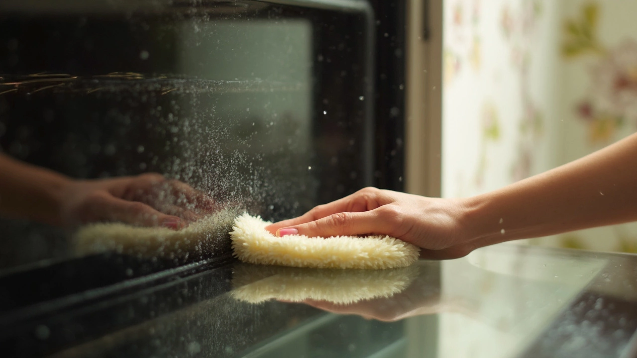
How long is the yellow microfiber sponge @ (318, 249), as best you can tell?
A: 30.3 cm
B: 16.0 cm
B
